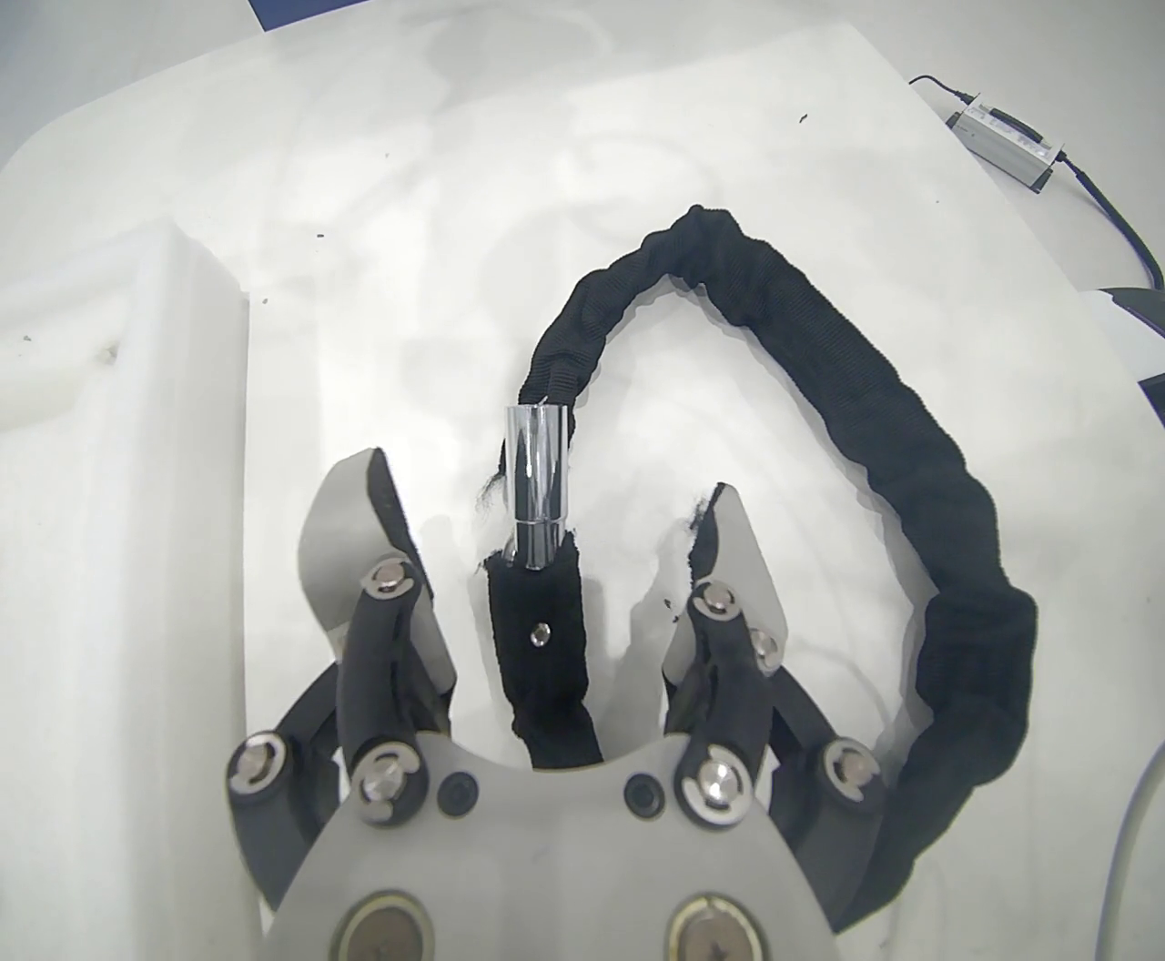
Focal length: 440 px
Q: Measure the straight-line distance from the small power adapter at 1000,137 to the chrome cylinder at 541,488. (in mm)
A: 1597
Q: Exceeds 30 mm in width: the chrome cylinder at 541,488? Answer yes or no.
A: No.
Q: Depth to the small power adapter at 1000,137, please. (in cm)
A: 92.7
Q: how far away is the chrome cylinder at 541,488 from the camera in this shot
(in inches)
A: 5.1
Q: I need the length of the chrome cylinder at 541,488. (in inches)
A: 2.0
